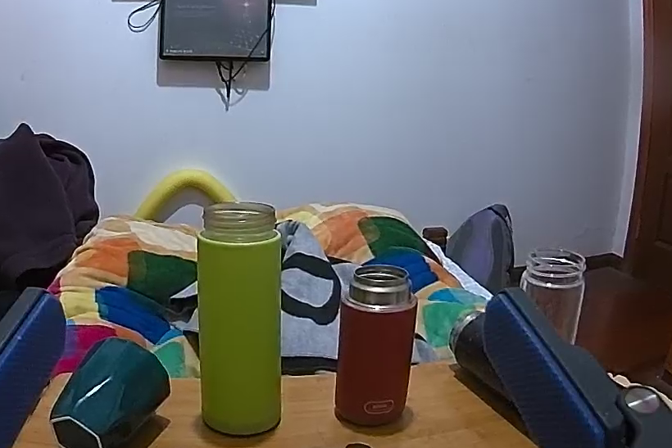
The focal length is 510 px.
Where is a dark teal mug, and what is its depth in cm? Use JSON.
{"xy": [118, 383], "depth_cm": 31.9}
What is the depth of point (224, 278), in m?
0.341
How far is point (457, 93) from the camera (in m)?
1.986
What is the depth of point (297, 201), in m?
1.950
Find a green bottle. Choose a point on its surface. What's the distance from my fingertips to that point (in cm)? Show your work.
Where the fingertips would meet: pixel (275, 280), depth ≈ 13.1 cm
Green bottle: pixel (236, 242), depth ≈ 33.9 cm
Ahead = object depth − fingertip depth = 33.9 − 13.1 = 20.8 cm
Right of the fingertips ≈ -2.7 cm
Down from the fingertips ≈ 2.9 cm
Straight-line distance = √(ahead² + right² + down²) = √(20.8² + (-2.7)² + 2.9²) = 21.2 cm
